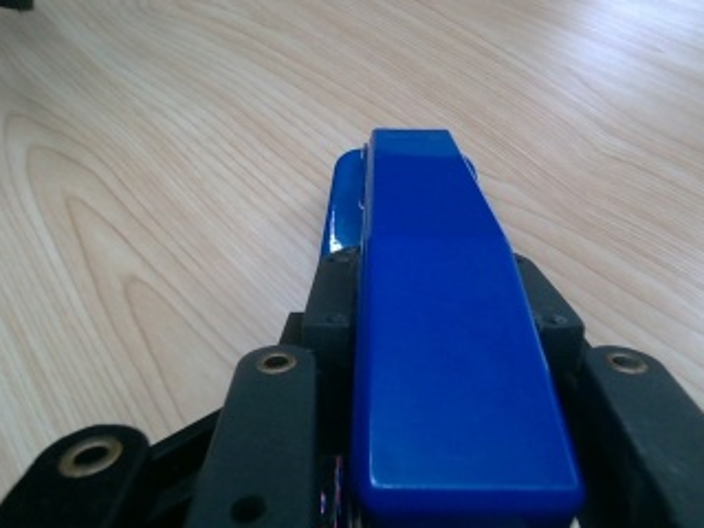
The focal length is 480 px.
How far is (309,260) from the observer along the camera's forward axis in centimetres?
16.3

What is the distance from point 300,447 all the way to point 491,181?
15.5cm

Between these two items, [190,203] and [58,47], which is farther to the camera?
[58,47]

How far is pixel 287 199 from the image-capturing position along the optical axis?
0.598ft

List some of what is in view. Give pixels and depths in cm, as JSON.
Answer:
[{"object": "blue stapler", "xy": [436, 331], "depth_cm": 7.2}]

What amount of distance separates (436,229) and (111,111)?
0.185 meters

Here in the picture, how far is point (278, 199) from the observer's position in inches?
7.18

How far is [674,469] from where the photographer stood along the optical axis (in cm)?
4.9

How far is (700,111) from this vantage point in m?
0.215

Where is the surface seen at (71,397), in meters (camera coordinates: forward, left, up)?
(0.136, 0.077, -0.037)

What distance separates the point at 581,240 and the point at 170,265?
143mm

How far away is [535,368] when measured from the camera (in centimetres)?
6.6

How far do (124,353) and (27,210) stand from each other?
0.078 metres

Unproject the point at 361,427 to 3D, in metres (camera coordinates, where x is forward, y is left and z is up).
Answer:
(0.061, -0.001, -0.021)

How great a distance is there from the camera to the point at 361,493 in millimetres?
54

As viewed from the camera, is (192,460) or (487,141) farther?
(487,141)

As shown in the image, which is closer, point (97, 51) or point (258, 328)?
point (258, 328)

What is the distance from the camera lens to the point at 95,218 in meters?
0.177
